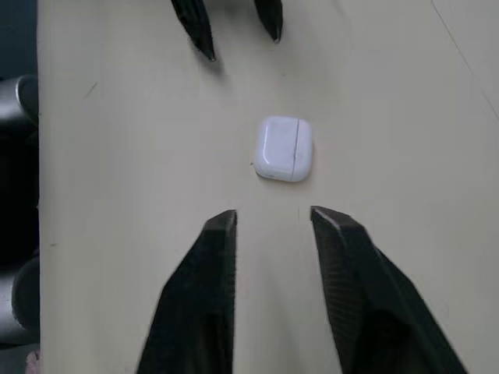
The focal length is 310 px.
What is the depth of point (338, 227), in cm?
7.6
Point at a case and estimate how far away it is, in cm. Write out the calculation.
Position in the image: (284, 148)
Endpoints: (279, 180), (290, 117)
Apparent span = √((290 - 279)² + (180 - 117)²) = 64 px
Actual span ≈ 5.2 cm
Depth = focal length · actual span / apparent span = 310 · 5.2 / 64 = 25.2 cm
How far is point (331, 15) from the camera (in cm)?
29.8
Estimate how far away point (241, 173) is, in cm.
23.8
